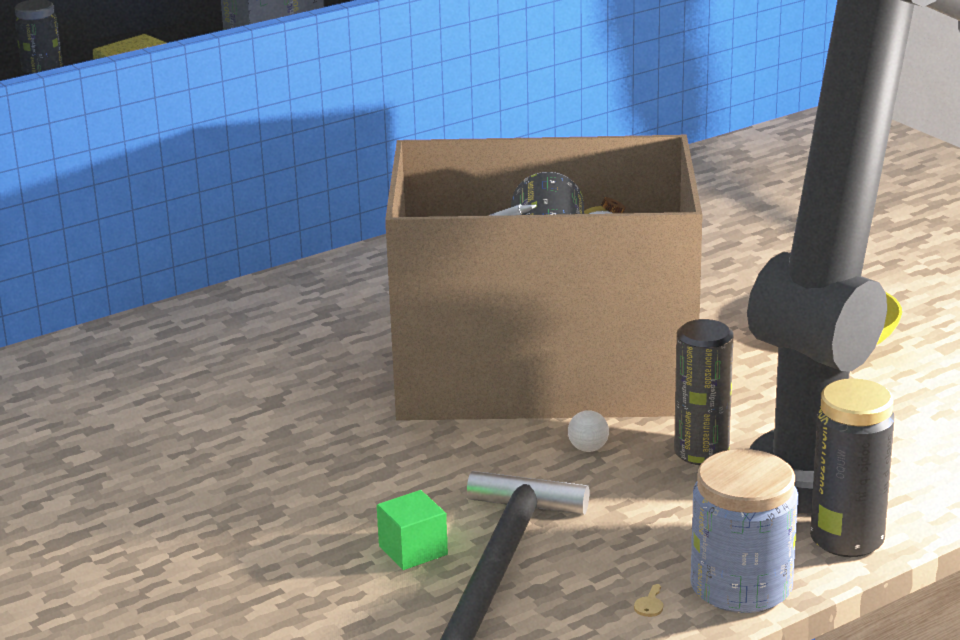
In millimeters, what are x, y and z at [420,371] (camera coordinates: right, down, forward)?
(-59, 51, 1956)

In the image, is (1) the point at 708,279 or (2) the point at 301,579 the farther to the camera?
(1) the point at 708,279

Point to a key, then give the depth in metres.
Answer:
[649,603], 1.689 metres

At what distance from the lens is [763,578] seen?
1.658m

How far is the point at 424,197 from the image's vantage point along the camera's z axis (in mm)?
2082

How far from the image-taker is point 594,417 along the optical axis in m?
1.901

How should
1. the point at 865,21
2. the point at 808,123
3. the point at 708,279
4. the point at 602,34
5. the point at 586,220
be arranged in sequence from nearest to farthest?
the point at 865,21 → the point at 586,220 → the point at 708,279 → the point at 602,34 → the point at 808,123

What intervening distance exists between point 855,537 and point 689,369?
0.742 ft

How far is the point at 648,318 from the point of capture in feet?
6.315

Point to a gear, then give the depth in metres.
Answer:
[613,205], 2.031 metres

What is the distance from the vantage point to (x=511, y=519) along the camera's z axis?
1770 millimetres

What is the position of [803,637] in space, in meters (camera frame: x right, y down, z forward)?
(0.274, 0.269, 1.682)

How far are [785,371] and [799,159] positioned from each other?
81.6 centimetres

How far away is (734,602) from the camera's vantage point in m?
1.668

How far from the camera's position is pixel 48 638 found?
5.490 ft

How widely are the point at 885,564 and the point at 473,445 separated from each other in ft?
1.385

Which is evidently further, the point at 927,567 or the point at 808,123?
the point at 808,123

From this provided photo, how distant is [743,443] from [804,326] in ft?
0.738

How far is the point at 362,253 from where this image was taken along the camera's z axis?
2.331 m
